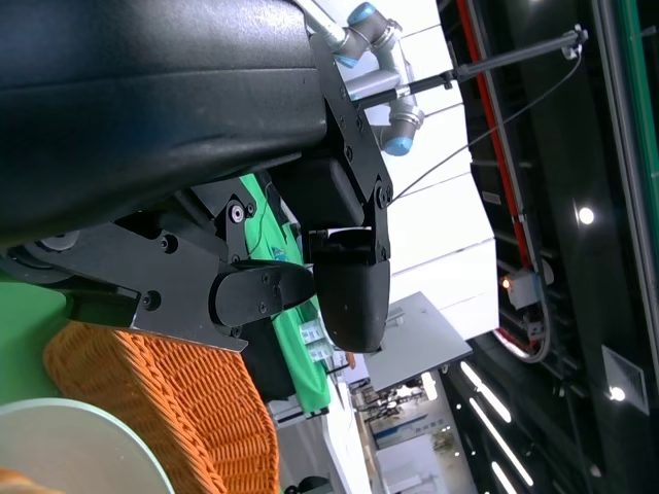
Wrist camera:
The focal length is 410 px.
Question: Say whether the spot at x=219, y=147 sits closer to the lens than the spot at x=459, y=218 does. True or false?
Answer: True

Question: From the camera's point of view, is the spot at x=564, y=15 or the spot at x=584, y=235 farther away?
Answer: The spot at x=584, y=235

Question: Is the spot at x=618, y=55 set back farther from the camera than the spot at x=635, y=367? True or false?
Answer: False

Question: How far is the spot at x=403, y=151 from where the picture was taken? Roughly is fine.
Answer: Roughly 1.7 meters

